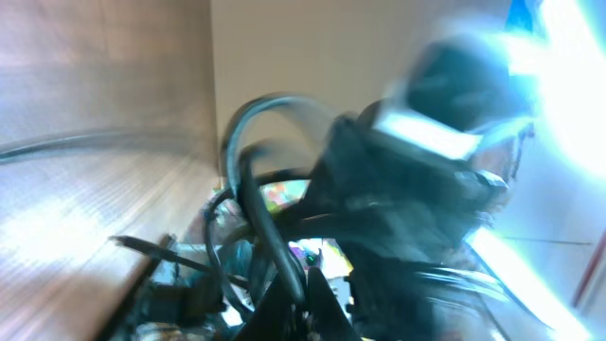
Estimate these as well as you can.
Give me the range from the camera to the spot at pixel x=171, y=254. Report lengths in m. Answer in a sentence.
Measured from the camera, the spot at pixel x=171, y=254 is 0.620 m away.
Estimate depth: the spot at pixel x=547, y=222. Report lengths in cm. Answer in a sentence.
The camera is separated from the spot at pixel x=547, y=222 by 253.4 cm.
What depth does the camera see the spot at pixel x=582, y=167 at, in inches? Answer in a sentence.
The camera sees the spot at pixel x=582, y=167 at a depth of 90.4 in.
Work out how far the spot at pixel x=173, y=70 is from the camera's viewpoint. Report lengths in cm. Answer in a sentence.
The z-distance from the camera to the spot at pixel x=173, y=70 is 60.6 cm.
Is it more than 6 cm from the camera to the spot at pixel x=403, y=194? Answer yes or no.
Yes.
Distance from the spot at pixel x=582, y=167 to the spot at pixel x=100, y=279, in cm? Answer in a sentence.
Between the spot at pixel x=100, y=279 and the spot at pixel x=582, y=167, the distance is 304.6 cm.
